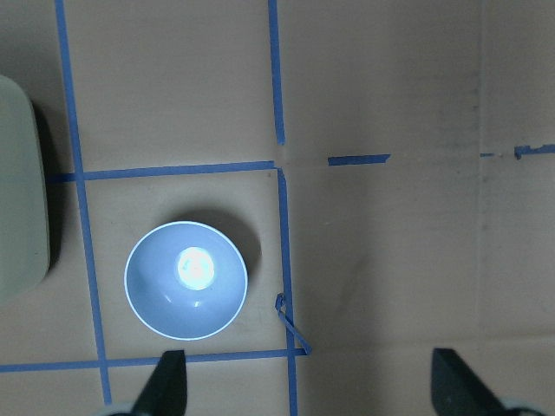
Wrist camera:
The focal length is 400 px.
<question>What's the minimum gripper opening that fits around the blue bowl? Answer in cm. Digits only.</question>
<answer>13.3</answer>
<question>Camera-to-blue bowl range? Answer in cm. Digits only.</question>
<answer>48.7</answer>
